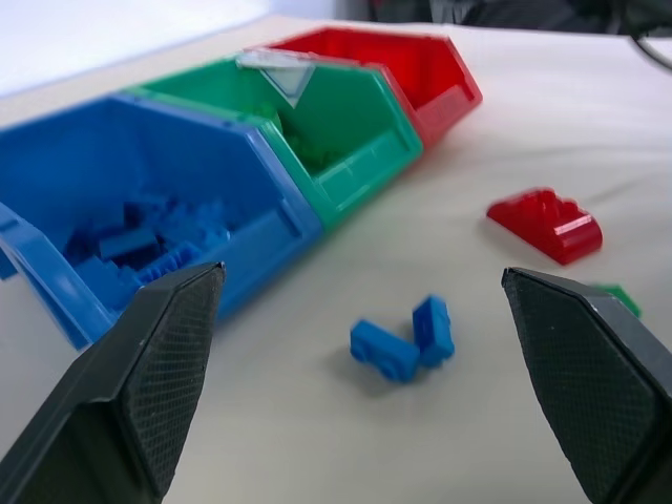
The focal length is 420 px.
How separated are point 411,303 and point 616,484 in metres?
0.153

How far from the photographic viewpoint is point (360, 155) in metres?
0.258

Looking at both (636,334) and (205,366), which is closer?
(636,334)

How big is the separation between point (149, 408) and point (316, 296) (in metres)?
0.163

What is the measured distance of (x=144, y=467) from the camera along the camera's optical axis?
6.2 centimetres

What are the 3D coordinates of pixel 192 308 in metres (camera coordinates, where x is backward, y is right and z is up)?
(-0.081, -0.028, -0.011)

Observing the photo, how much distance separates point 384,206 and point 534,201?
97mm

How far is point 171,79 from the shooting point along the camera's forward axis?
0.991 ft

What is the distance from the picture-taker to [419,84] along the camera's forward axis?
0.386m

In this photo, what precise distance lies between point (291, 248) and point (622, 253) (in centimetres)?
19.4

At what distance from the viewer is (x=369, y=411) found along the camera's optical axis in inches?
6.65

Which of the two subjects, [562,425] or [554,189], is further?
[554,189]

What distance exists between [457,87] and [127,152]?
262mm

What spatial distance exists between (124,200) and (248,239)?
14.2cm

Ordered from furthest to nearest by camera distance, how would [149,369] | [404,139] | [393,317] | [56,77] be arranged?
1. [56,77]
2. [404,139]
3. [393,317]
4. [149,369]

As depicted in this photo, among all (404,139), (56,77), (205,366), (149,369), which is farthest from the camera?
(56,77)

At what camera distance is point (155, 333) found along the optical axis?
66 millimetres

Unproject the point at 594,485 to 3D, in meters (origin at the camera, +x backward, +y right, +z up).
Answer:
(-0.068, 0.043, -0.039)

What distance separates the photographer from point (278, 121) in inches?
13.51

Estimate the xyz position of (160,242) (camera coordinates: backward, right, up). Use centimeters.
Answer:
(-25.3, -10.8, 0.7)

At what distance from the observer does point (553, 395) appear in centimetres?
8.0

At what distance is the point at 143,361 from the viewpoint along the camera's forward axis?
0.061 meters
